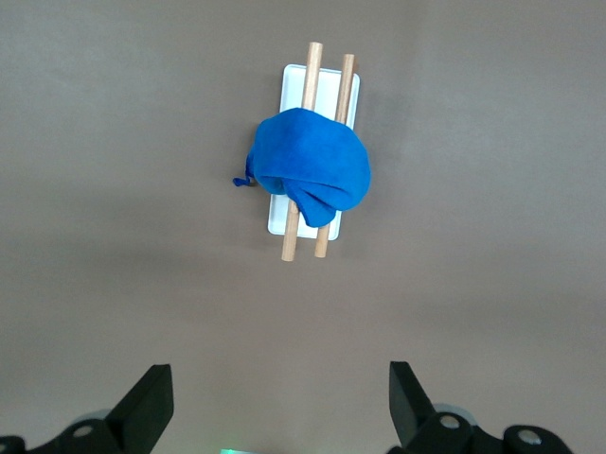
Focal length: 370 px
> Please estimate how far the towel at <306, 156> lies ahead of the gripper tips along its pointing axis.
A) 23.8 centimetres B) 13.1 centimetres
A)
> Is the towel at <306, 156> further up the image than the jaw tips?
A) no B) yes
B)
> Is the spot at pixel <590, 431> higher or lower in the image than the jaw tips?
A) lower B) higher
A)
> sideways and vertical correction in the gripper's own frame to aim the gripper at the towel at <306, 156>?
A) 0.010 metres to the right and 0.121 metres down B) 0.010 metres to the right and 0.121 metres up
B)
